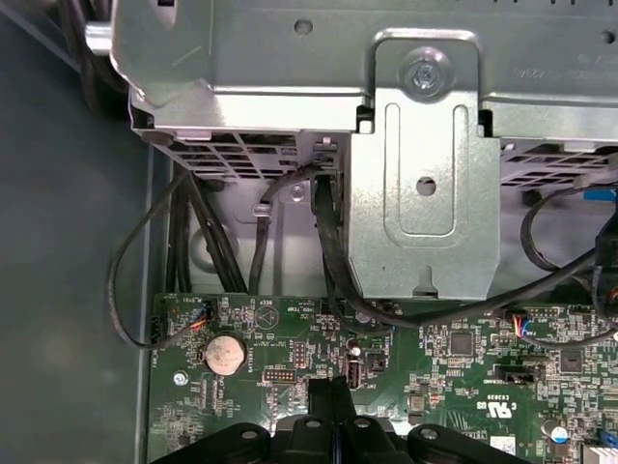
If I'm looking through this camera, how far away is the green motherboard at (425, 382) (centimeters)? ~19.9 centimetres.
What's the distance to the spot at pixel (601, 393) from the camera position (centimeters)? ~19.8 centimetres.
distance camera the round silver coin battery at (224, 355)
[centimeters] ~19.4 centimetres.
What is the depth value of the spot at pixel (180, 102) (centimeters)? ~12.5 centimetres.
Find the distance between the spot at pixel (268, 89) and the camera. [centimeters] ~12.4 centimetres.
